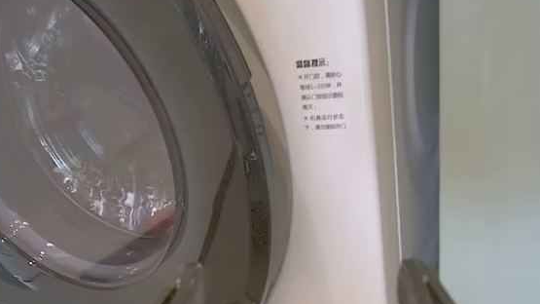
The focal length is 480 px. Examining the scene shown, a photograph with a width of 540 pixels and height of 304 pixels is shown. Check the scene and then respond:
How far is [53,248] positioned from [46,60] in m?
0.215

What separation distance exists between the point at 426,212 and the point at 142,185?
0.823 feet

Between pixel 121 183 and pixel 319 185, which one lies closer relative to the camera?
pixel 319 185

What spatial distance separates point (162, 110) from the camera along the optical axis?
366mm

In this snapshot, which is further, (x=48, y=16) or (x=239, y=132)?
(x=48, y=16)

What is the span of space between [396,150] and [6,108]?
1.236 ft

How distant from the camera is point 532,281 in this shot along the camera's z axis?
32.0cm

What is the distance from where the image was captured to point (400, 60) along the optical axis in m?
0.297

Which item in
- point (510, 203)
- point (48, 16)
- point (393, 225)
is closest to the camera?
point (510, 203)

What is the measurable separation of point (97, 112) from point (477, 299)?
34.8cm

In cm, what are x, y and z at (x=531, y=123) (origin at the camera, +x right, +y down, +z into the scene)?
(15.7, -1.7, 28.1)

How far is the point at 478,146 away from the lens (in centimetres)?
29.8

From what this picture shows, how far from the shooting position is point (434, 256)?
351 mm

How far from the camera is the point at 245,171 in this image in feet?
1.096

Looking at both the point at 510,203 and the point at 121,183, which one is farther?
the point at 121,183

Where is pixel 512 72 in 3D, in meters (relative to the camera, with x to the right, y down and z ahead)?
(0.141, -0.046, 0.275)

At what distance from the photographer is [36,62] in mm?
435

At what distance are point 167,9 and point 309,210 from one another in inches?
6.69

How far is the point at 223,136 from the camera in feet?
1.099

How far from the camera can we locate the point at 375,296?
368 millimetres

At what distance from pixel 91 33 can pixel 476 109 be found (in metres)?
0.288

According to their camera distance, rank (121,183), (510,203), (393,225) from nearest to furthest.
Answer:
1. (510,203)
2. (393,225)
3. (121,183)

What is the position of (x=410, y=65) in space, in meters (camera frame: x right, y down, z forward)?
(0.087, -0.053, 0.298)
